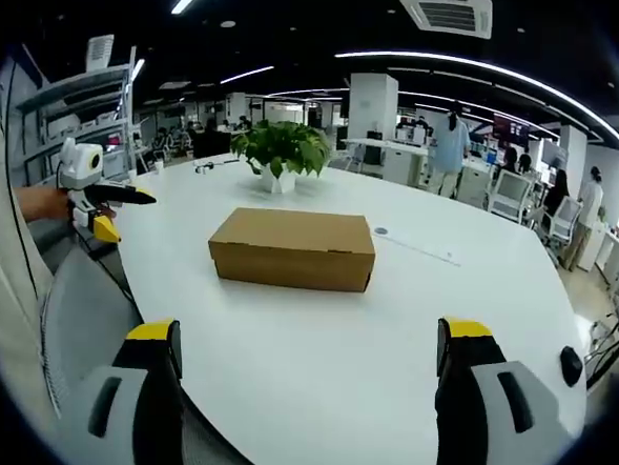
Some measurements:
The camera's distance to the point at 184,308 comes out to 13.3 inches.
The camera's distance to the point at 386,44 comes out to 109.5 inches.
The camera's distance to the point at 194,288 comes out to 15.2 inches.
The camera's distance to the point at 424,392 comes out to 8.4 inches.
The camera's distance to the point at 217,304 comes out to 14.0 inches.
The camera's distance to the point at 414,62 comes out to 132.8 inches.
